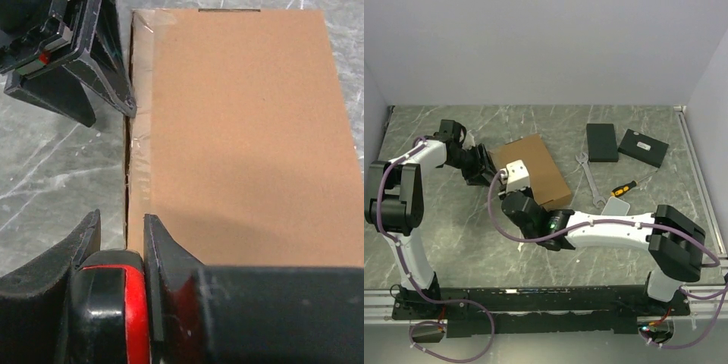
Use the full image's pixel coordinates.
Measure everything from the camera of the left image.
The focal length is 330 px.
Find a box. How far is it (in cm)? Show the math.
Location: (249, 129)
Endpoints: (149, 132), (352, 141)
Size in pixels = sqrt((352 - 149)**2 + (141 - 132)**2) = 203 px
Real size ~ 16.6 cm
Distance = focal length * real size / size in pixels = 330 * 16.6 / 203 = 27.0 cm
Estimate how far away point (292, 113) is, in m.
0.277
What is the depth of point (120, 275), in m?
0.080
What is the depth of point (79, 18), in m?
0.209
